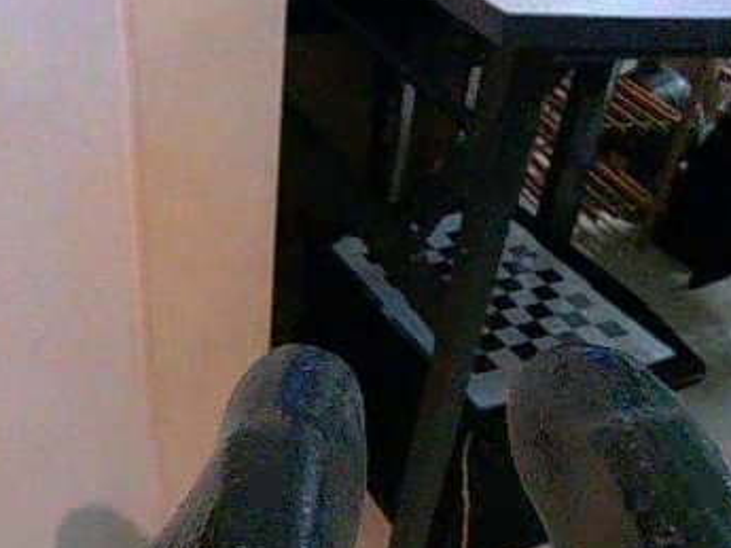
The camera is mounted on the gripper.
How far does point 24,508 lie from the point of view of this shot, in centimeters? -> 71.0 centimeters
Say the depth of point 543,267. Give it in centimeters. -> 116.5 centimeters
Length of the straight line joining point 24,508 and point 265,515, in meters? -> 0.723 meters
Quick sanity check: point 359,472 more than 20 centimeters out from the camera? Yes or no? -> no
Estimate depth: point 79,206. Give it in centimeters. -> 58.1 centimeters
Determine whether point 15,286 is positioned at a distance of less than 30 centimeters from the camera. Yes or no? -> no
